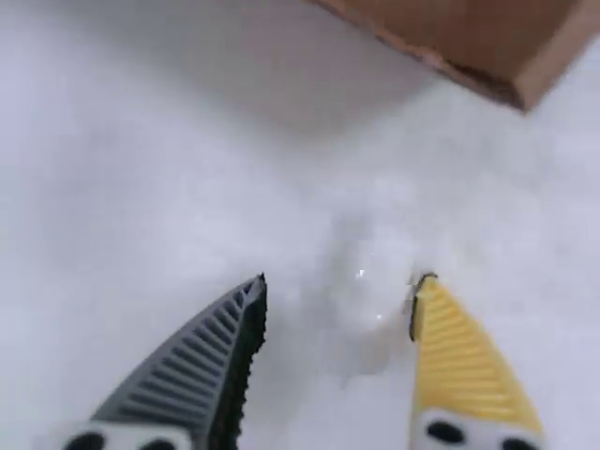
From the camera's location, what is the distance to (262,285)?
0.128 meters

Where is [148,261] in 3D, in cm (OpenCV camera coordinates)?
(-5.0, 1.1, 13.8)

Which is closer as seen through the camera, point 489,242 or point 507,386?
point 507,386

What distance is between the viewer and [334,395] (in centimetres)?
14.8

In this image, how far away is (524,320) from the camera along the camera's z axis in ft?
0.415

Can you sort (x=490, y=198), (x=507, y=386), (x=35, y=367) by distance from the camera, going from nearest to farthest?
(x=507, y=386) < (x=490, y=198) < (x=35, y=367)

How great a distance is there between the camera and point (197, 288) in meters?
0.139

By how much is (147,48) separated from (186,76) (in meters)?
0.012

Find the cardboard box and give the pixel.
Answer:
(469, 48)

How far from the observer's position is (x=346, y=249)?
0.126 meters

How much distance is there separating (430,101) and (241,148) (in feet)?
0.171

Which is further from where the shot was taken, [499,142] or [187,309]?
[187,309]

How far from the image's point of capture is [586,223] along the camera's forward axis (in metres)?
0.113

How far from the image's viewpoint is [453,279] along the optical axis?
12.5 centimetres

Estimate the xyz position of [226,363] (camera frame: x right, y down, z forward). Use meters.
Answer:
(-0.017, 0.031, 0.096)

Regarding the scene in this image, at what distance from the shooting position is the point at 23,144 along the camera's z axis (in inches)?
5.11

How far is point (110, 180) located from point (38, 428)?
12.3cm
